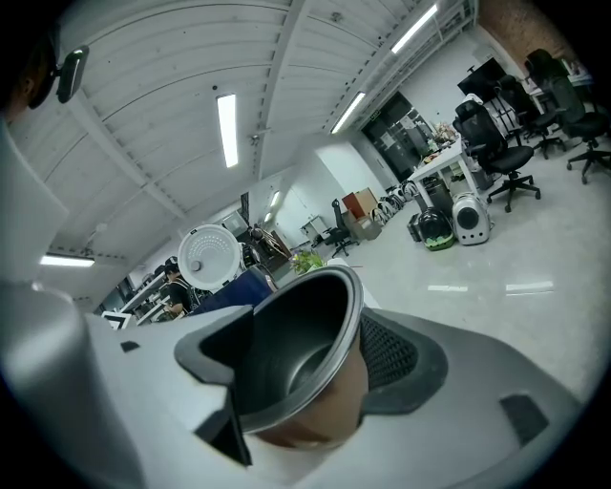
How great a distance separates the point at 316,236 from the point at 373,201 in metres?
2.006

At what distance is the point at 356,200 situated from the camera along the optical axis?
305.8 cm

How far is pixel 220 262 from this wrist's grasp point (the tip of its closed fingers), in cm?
55.3

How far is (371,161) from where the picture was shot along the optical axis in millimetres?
4089

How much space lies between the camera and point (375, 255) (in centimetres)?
205.2

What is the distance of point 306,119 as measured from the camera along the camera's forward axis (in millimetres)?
2574

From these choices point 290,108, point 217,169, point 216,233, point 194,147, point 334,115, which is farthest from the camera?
point 334,115

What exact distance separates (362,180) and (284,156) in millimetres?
2160

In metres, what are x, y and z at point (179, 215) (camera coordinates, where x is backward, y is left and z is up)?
(-2.363, 2.596, 0.467)

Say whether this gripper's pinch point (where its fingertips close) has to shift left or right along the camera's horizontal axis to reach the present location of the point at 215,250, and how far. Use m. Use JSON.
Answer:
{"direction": "left", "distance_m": 0.369}

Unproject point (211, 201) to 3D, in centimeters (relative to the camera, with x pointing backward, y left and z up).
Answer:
(-296.1, 220.5, 84.6)

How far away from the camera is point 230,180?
116.10 inches

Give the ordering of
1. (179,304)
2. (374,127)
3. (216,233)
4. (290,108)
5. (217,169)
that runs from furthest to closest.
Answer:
(374,127), (217,169), (290,108), (179,304), (216,233)

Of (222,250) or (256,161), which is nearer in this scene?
(222,250)

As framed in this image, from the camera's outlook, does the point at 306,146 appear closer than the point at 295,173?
Yes

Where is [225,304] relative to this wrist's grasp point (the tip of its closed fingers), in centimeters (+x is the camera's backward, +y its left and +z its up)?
(-19.6, 18.6, -10.6)

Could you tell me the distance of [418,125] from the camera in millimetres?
2690

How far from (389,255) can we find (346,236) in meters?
1.208

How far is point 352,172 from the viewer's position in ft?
11.218

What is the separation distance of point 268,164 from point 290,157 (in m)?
0.732

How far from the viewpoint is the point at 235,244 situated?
1.832ft

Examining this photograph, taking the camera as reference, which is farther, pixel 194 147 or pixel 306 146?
pixel 306 146

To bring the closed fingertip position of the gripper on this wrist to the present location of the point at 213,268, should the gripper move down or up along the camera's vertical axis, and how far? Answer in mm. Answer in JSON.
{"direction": "down", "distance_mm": 73}

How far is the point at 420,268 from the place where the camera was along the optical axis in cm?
117.4

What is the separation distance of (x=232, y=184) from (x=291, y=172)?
6.223 feet

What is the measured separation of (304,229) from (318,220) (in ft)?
2.307

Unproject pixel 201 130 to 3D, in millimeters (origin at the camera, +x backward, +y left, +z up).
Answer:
(-1400, 1392, 1447)
